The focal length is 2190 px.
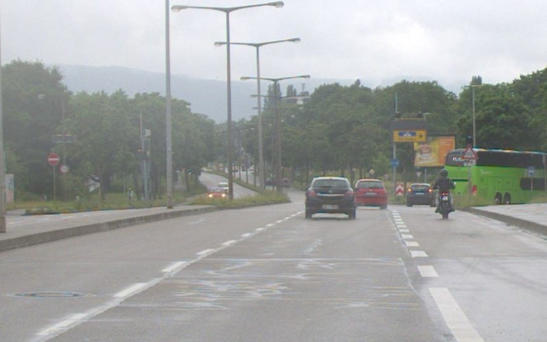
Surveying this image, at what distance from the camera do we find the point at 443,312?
74.3ft

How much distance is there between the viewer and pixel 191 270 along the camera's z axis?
1171 inches

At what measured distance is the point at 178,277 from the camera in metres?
28.1

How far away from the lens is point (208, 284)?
1053 inches

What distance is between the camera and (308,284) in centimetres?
2715

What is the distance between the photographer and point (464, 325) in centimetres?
2080

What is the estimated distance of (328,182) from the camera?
72704mm

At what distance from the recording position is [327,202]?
237 ft

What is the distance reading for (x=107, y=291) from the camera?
25.0 m
